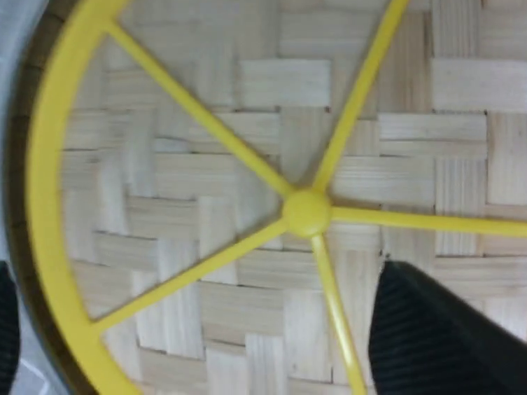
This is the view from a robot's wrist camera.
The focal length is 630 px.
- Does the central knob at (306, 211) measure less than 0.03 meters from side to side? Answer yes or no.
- Yes
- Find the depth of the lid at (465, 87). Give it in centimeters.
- 18.7 centimeters
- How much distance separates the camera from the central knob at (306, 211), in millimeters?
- 196 millimeters
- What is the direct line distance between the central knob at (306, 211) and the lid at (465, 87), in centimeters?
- 5.9 centimeters
